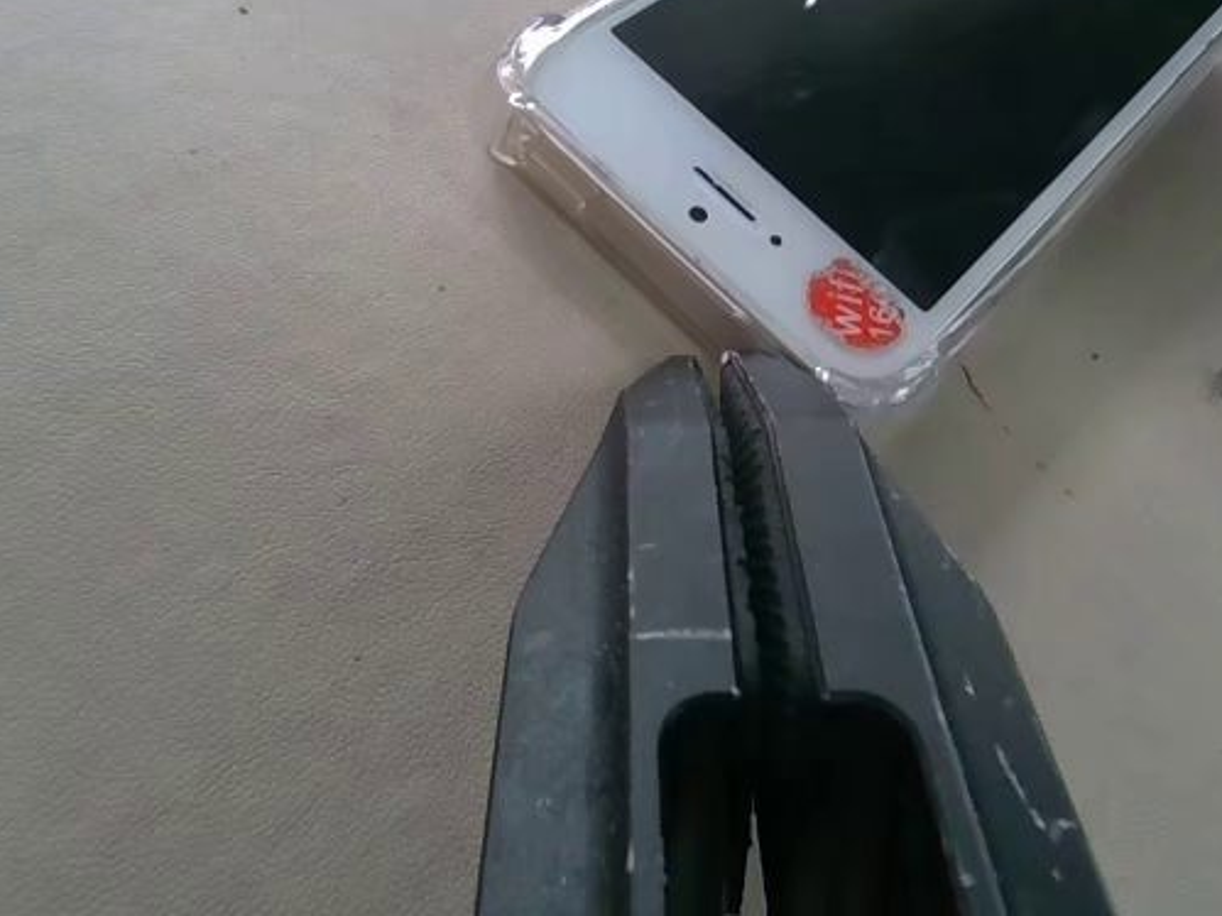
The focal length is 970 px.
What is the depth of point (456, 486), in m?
0.096
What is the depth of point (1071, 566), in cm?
11.1
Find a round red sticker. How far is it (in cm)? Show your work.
Location: (855, 307)
Edge pixels: (813, 274), (891, 348)
Size in the image = √((891 − 813)² + (348 − 274)²) = 108 px
True size ≈ 1.2 cm
Distance = focal length × true size ÷ size in the image = 970 × 1.2 ÷ 108 = 10.8 cm
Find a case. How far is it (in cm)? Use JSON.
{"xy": [919, 383], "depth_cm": 10.9}
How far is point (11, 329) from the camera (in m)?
0.093
